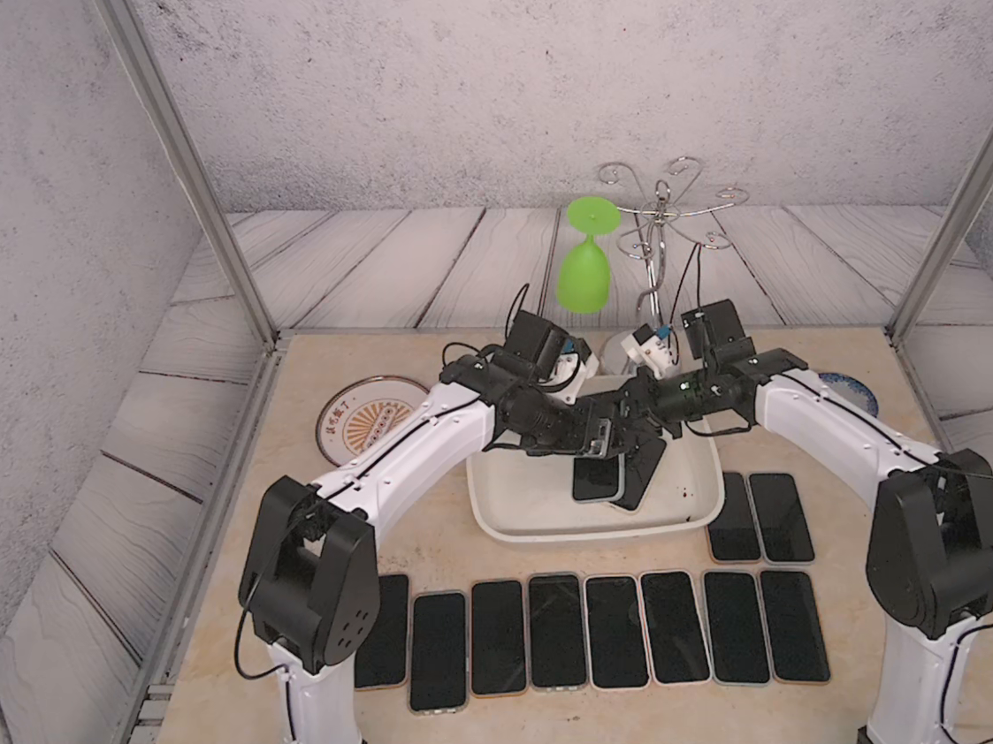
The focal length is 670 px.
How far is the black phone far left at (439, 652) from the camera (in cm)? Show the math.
Real span: about 15.3 cm
Endpoints: (439, 589), (439, 715)
Span in the image = 715 - 589 = 126 px
Distance from the camera = focal length * real span / span in the image = 670 * 15.3 / 126 = 81.4 cm
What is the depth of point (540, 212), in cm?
108.5
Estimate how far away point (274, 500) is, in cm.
50.2
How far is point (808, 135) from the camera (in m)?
0.99
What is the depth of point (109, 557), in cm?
82.9
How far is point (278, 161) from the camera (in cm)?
101.2
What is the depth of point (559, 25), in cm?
87.4
